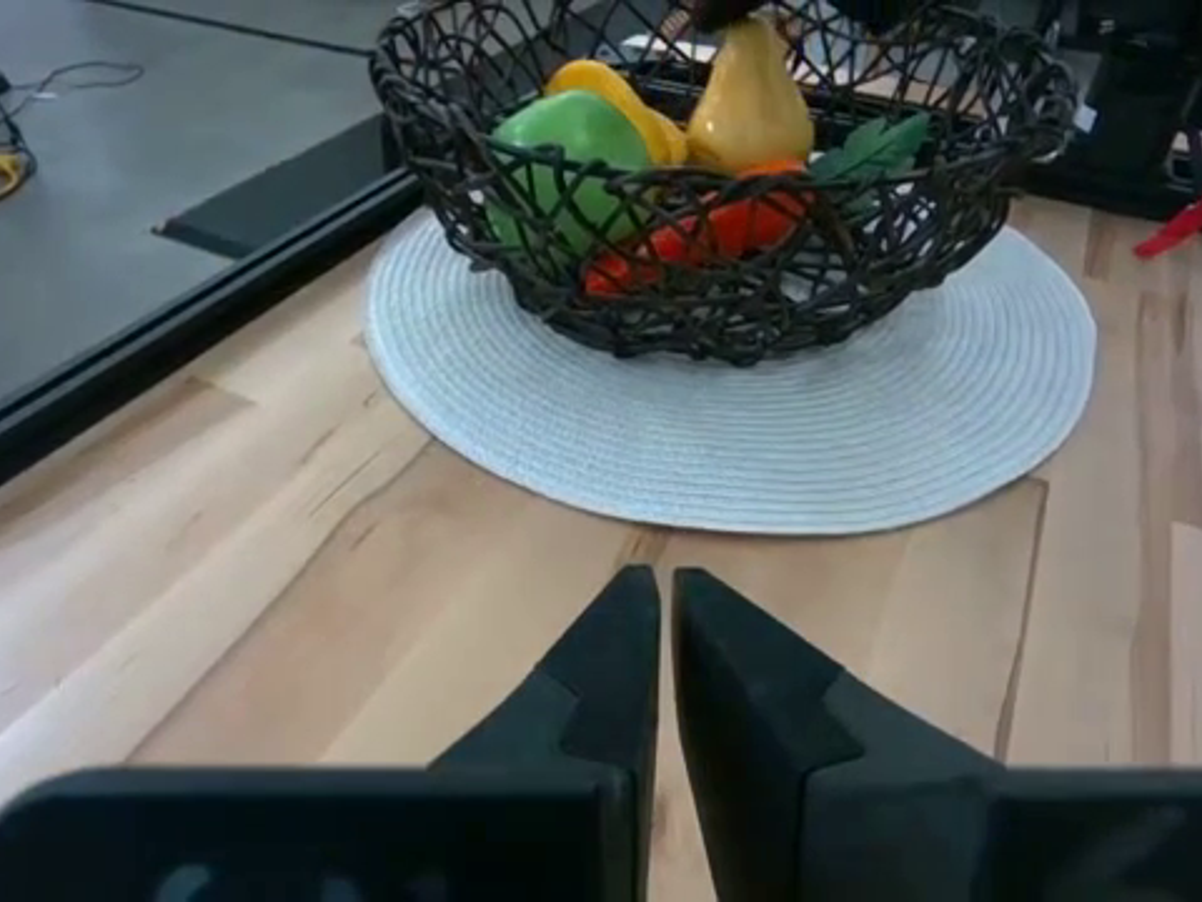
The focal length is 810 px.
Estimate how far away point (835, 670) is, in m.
0.075
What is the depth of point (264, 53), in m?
3.210
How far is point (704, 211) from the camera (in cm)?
28.1
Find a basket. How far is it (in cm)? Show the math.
Position in the image: (772, 301)
Edge pixels: (421, 182), (1010, 182)
Size in the image = 1010 - 421 = 589 px
Physical size ≈ 23.8 cm
Depth = focal length × physical size / size in the image = 810 × 23.8 / 589 = 32.7 cm
